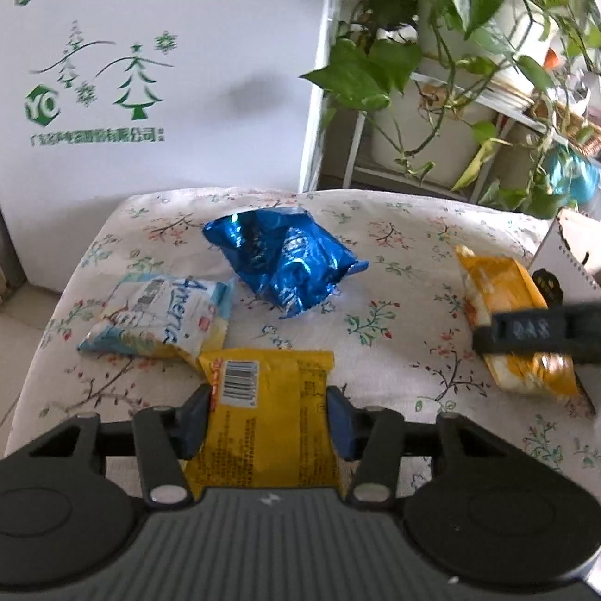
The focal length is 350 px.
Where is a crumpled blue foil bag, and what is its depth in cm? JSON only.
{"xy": [283, 264], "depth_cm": 19.1}
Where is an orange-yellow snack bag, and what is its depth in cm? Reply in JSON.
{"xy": [500, 292], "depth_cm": 19.3}
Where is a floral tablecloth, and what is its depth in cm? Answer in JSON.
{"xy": [404, 371], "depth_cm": 18.6}
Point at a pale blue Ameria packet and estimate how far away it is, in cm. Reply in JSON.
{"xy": [159, 319], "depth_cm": 17.7}
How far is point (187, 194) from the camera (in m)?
0.333
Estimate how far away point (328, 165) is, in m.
0.564
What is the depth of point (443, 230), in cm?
33.2
